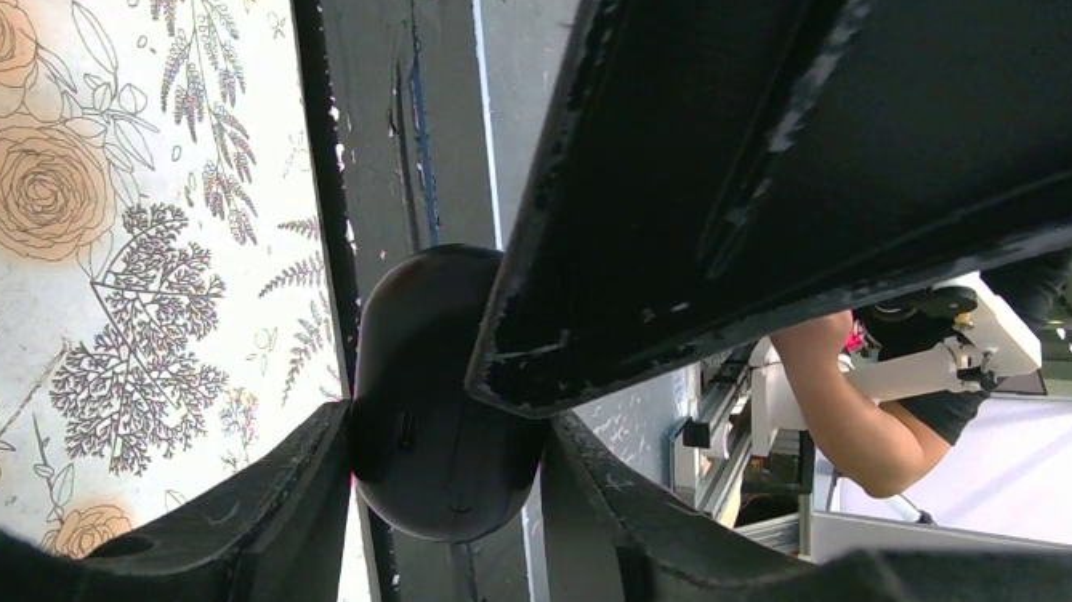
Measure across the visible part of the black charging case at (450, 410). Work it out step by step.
Physical span ≈ 5.9 cm
Endpoints: (437, 542), (467, 245)
Span in pixels = √((467 − 437)² + (542 − 245)²) = 299 px
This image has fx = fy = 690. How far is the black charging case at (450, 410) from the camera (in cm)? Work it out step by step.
Distance from the camera = focal length × physical span / span in pixels = 690 × 5.9 / 299 = 13.6 cm
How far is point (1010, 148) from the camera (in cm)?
7.2
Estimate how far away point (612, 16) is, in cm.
6.9
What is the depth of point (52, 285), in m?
0.193
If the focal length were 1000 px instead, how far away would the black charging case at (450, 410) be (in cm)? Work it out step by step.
Distance from the camera = focal length × physical span / span in pixels = 1000 × 5.9 / 299 = 19.7 cm
